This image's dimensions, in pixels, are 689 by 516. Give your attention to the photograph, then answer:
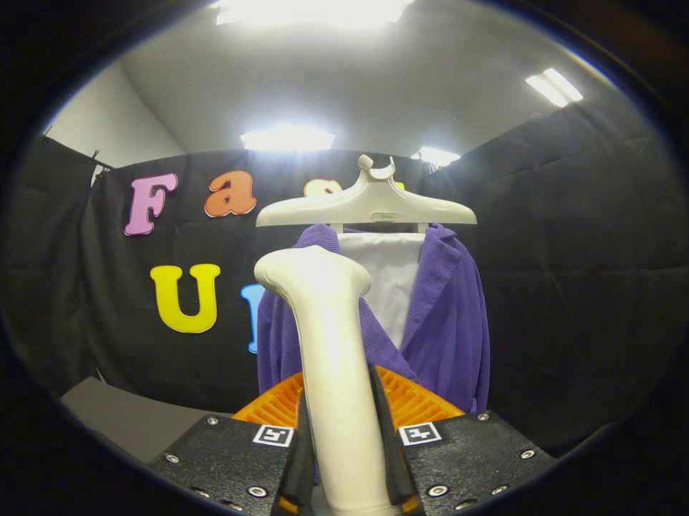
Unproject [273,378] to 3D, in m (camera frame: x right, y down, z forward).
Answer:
(-0.101, 0.195, 0.281)

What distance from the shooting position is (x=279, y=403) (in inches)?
3.41

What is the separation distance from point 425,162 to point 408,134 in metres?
1.77

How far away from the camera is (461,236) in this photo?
3.013 ft

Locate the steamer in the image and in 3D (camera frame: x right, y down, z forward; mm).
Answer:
[331, 358], at (-7, 59, 110)

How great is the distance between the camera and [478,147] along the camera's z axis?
773mm

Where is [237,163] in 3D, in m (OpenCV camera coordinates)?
(-0.471, -0.487, 0.885)

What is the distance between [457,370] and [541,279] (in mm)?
514

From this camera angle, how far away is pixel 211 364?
71.6 cm

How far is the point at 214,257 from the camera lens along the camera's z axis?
804mm

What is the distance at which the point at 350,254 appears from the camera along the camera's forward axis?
0.33 meters

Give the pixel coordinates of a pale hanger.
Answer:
(374, 204)

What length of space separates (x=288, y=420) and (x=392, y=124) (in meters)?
2.96

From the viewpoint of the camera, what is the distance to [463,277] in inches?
13.14

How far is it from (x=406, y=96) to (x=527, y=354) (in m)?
2.49

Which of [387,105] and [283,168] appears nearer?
[283,168]

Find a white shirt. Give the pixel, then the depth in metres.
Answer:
[392, 279], 0.331 metres

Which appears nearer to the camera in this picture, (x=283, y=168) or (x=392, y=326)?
(x=392, y=326)

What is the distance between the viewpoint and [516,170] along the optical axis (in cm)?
61.1

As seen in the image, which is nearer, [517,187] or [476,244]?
[517,187]

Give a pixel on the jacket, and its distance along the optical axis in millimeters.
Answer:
[446, 322], 313 millimeters
